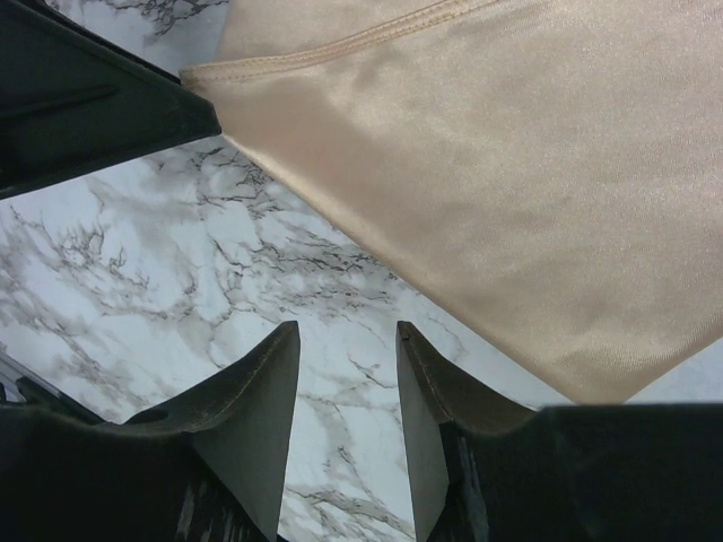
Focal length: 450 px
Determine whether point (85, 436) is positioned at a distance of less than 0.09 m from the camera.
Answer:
yes
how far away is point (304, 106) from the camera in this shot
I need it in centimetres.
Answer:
approx. 21 cm
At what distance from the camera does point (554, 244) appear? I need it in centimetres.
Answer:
approx. 17 cm
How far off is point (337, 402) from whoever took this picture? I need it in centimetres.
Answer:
approx. 27 cm
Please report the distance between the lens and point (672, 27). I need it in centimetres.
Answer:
approx. 13 cm
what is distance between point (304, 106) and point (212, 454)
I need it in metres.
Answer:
approx. 0.18 m
